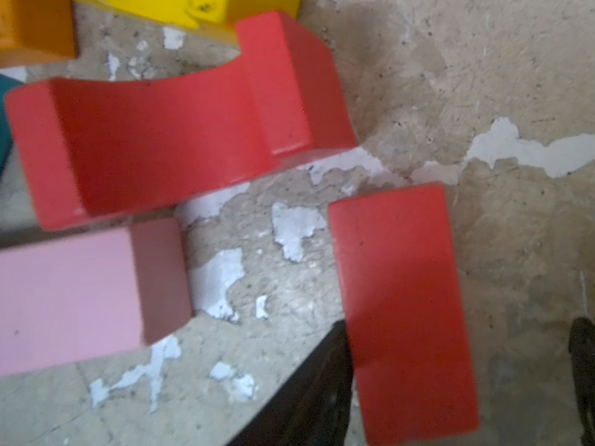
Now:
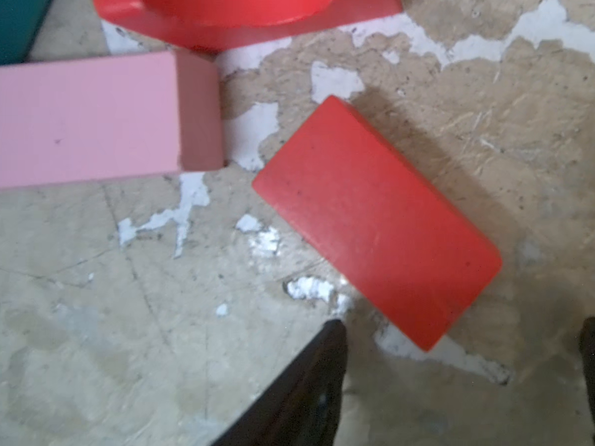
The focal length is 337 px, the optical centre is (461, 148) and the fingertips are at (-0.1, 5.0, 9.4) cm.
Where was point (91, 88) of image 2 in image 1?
[45, 274]
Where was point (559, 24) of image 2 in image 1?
[512, 142]
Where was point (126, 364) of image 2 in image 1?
out of view
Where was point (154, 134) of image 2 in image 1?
[114, 313]
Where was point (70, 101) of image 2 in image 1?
[25, 290]
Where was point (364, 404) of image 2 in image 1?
out of view
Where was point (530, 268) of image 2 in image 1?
[505, 385]
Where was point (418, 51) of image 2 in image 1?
[376, 182]
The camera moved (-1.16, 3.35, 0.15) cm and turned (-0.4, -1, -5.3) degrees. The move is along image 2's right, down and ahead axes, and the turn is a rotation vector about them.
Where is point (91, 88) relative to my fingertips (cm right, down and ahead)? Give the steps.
In image 1: (45, 274)
Lens distortion: small
Corrected for the turn = (45, 274) rotated by (0.4, 1, 5.3) degrees = (51, 231)
Shift in y = 231 - 88 = 143 px
Pixels from centre = 231 - 148 = 83 px
Depth = (focal length · move down - pixels from centre · move ahead) / shift = (337 · 3.35 - 83 · 0.15) / 143 = (1128.95 - 12.45) / 143 = 1116.5 / 143 = 7.8 cm
Right of the camera = (x - centre x) · depth / focal length = (91 - 461) · 7.8 / 337 = -8.6 cm
Down from the camera = (y - centre y) · depth / focal length = (88 - 148) · 7.8 / 337 = -1.4 cm
Offset = (right, down, depth) - fingertips = (-8.6, -1.4, 7.8) - (-0.1, 5.0, 9.4) = (-8.5, -6.4, -1.6) cm
Would the fingertips close on that exact spot? no
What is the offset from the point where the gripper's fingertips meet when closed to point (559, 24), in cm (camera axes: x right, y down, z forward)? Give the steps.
In image 1: (512, 142)
Lens distortion: small
Corrected for the turn = (512, 142) rotated by (0.4, 1, 5.3) degrees = (518, 145)
Shift in y = 145 - 24 = 121 px
Pixels from centre = 145 - 148 = -3 px
Depth = (focal length · move down - pixels from centre · move ahead) / shift = (337 · 3.35 - (-3) · 0.15) / 121 = (1128.95 - (-0.45)) / 121 = 1129.4 / 121 = 9.3 cm
Right of the camera ≈ 2.7 cm
Down from the camera ≈ -3.2 cm
Offset = (right, down, depth) - fingertips = (2.7, -3.2, 9.3) - (-0.1, 5.0, 9.4) = (2.8, -8.2, -0.1) cm
Would the fingertips close on that exact spot? no
